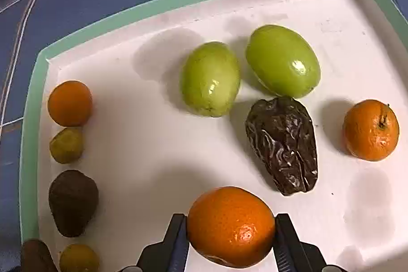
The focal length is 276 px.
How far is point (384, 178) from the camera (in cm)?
14.8
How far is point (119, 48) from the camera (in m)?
0.204
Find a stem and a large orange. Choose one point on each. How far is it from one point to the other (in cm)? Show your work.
Stem: at (383, 122), depth ≈ 13.0 cm
Large orange: at (232, 226), depth ≈ 9.8 cm
Difference across the image ≈ 9.2 cm
Depth difference = 13.0 - 9.8 = 3.2 cm
Total distance = √(difference across the image² + depth difference²) = √(9.2² + 3.2²) = 9.7 cm
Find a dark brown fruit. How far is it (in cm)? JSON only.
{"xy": [72, 202], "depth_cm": 14.2}
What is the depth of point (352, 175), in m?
0.152
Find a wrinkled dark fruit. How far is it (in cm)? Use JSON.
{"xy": [283, 145], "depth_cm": 13.6}
